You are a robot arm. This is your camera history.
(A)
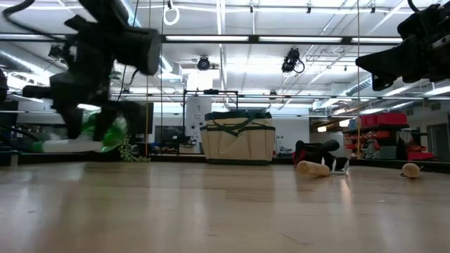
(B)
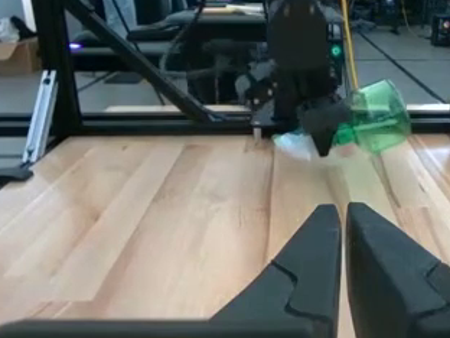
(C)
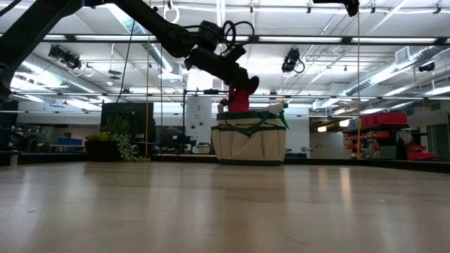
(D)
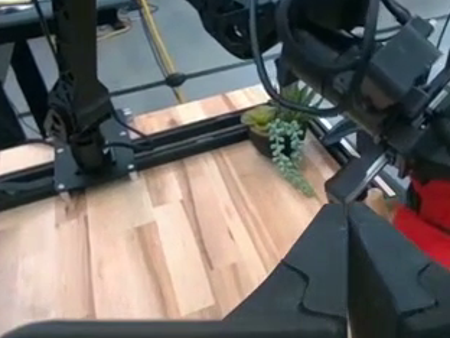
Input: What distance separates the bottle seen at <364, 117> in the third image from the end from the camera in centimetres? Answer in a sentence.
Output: The distance from the camera to the bottle seen at <364, 117> in the third image from the end is 54.6 cm.
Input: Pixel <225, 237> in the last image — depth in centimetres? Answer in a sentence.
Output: Pixel <225, 237> in the last image lies at roughly 65.4 cm from the camera.
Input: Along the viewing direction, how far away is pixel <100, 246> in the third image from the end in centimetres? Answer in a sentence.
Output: Seen from the camera, pixel <100, 246> in the third image from the end lies at a depth of 47.9 cm.
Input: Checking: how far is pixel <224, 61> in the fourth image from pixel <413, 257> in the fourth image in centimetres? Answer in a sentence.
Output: The distance of pixel <224, 61> in the fourth image from pixel <413, 257> in the fourth image is about 318.5 cm.
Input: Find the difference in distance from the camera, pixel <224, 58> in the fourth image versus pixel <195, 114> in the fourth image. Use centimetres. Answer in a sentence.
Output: The depth of pixel <224, 58> in the fourth image exceeds that of pixel <195, 114> in the fourth image by 229.0 cm.
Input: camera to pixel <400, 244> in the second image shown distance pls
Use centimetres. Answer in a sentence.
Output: The z-distance from the camera to pixel <400, 244> in the second image shown is 7.8 cm.
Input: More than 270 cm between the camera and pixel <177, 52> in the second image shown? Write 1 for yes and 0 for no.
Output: 0
